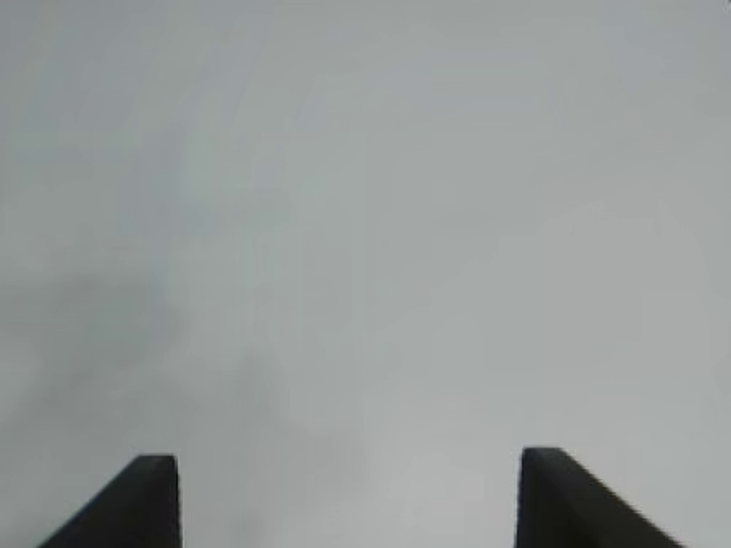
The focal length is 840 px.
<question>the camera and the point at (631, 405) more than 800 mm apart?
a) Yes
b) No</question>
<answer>b) No</answer>
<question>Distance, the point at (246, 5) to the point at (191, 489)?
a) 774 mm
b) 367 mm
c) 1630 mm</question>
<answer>b) 367 mm</answer>
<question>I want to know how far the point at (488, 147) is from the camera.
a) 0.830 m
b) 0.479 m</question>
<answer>b) 0.479 m</answer>
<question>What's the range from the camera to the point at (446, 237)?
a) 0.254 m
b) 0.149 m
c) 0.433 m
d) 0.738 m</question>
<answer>c) 0.433 m</answer>
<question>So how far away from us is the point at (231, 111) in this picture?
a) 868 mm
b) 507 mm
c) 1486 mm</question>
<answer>b) 507 mm</answer>
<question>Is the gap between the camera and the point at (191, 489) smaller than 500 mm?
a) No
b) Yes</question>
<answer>b) Yes</answer>
